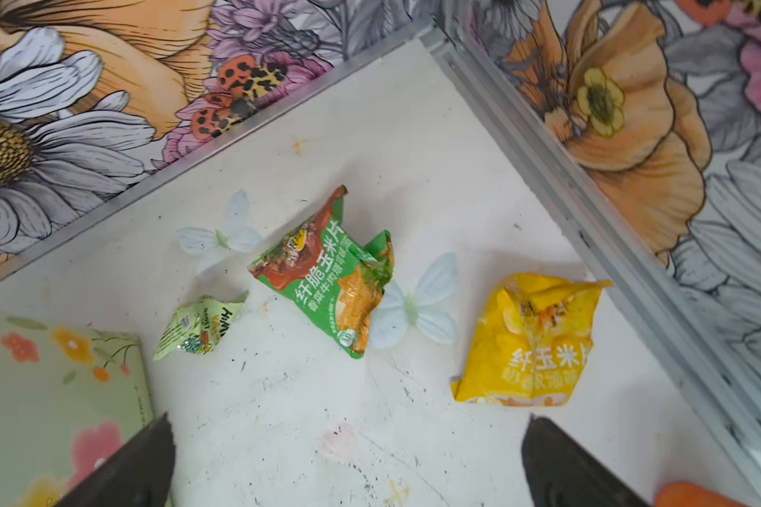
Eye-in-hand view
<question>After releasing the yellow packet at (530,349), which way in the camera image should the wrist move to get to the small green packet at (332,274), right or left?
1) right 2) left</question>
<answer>2</answer>
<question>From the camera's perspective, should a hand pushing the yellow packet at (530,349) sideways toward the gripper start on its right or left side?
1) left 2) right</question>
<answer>2</answer>
